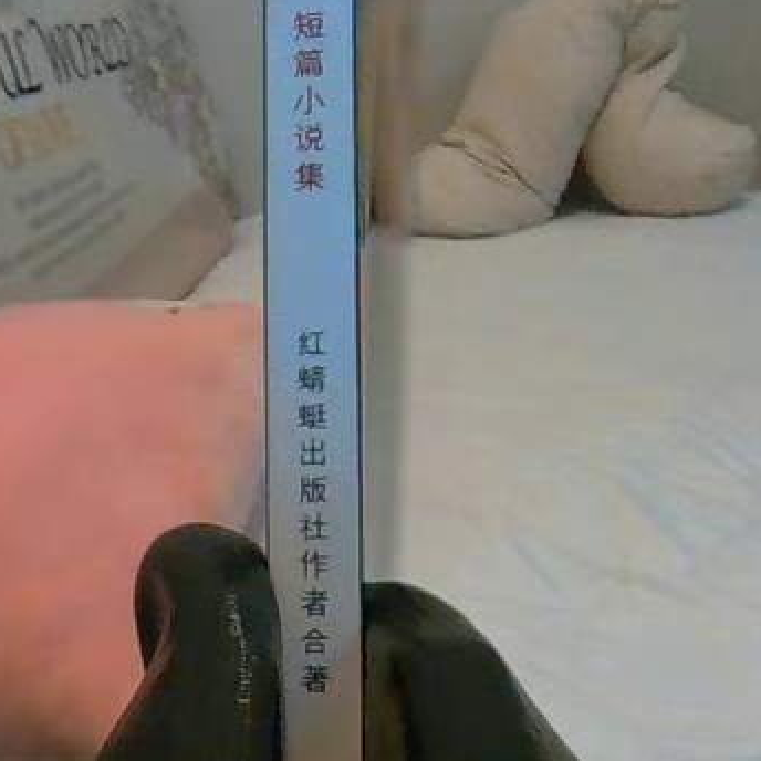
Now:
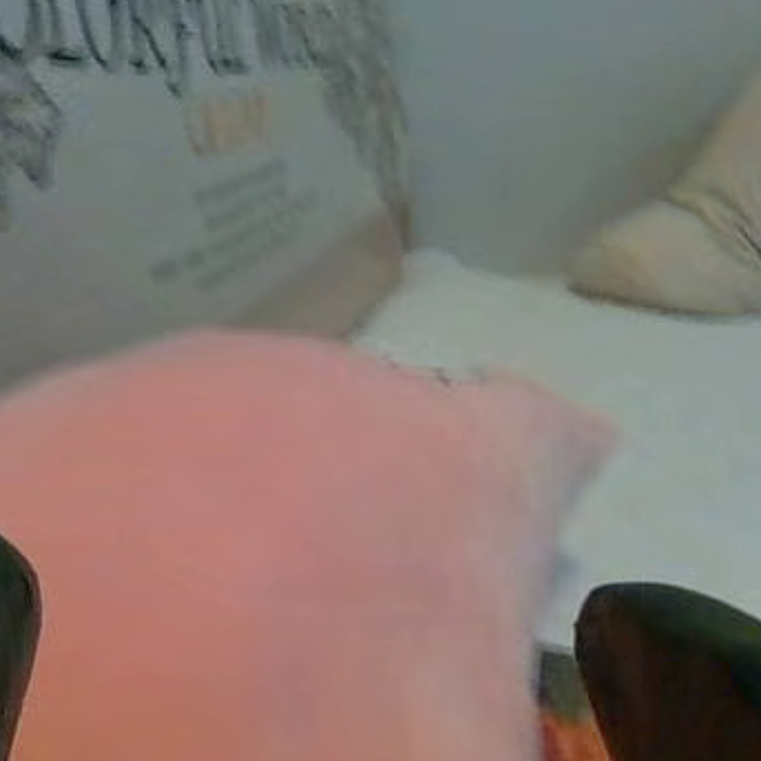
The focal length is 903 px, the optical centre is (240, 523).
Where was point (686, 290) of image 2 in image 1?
[463, 216]
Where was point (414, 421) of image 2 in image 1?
[142, 342]
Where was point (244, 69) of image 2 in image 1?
[42, 91]
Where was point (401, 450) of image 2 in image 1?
[128, 360]
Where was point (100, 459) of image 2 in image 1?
out of view
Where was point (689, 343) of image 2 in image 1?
[461, 261]
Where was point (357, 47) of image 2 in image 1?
[153, 48]
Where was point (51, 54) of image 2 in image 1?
out of view
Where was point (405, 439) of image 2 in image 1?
[133, 353]
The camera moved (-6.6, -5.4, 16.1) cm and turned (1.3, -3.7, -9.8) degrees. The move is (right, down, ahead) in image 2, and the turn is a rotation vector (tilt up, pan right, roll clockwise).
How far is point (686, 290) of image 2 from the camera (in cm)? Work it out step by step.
Same point in image 1: (463, 216)
Lens distortion: small
With the camera's turn undone = (463, 216) rotated by (-1.3, 3.7, 9.8) degrees = (572, 281)
Disparity in x = 572 − 686 = -114 px
Pixels from centre = 572 − 240 = 332 px
Depth = (focal length × move right − pixels from centre × move ahead) / disparity = (903 × (-6.6) − 332 × 16.1) / (-114) = (-5959.8 − 5345.2) / (-114) = -11305 / (-114) = 99.2 cm
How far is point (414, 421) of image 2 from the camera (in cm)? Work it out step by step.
Same point in image 1: (142, 342)
Lens distortion: small
With the camera's turn undone = (142, 342) rotated by (-1.3, 3.7, 9.8) degrees = (231, 355)
Disparity in x = 231 − 414 = -183 px
Pixels from centre = 231 − 240 = -9 px
Depth = (focal length × move right − pixels from centre × move ahead) / disparity = (903 × (-6.6) − (-9) × 16.1) / (-183) = (-5959.8 − (-144.9)) / (-183) = -5814.9 / (-183) = 31.8 cm
